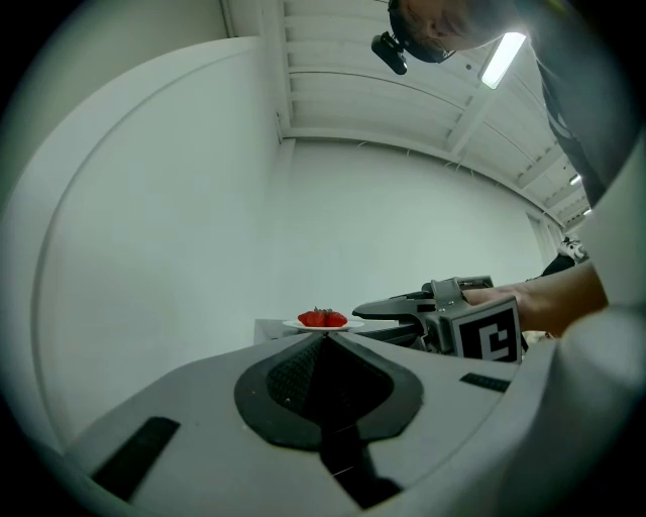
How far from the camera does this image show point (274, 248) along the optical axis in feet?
3.25

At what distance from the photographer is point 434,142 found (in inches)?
52.66

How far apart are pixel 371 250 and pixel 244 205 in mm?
884

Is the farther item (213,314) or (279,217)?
(279,217)

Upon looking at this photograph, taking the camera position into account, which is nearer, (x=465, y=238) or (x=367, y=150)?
(x=465, y=238)

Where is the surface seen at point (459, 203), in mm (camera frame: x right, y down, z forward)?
(1462, -584, 1281)

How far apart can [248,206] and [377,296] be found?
3.290 feet

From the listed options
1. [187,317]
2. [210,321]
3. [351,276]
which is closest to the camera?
[187,317]

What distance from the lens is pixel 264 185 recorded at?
3.524ft

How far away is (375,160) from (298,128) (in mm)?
859

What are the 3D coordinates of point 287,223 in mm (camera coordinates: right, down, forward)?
(-276, -251, 1100)

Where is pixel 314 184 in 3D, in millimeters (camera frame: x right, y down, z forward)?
(-85, -622, 1222)

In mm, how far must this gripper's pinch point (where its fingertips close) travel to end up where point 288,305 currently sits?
895

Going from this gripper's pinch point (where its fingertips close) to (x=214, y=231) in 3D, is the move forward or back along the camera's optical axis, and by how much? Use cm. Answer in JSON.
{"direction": "forward", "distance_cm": 44.6}

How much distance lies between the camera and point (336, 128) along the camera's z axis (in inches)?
50.48

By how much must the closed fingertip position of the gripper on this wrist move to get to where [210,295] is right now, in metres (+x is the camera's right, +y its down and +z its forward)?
(-0.465, 0.099, 0.411)

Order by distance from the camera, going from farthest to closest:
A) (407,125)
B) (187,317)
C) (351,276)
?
(407,125)
(351,276)
(187,317)

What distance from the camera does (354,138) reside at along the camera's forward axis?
136.0cm

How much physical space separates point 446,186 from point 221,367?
81.75 inches

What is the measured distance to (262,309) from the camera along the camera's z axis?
2.855ft

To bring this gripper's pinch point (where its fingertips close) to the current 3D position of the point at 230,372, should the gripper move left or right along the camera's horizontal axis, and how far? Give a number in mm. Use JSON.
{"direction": "left", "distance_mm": 51}

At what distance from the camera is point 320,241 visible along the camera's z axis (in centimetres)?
107.3

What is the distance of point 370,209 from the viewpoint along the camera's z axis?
3.856ft

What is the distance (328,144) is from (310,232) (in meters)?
1.06

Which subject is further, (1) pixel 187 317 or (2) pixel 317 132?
(2) pixel 317 132

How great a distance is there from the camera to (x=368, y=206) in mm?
1183

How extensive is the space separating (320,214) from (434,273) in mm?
1006
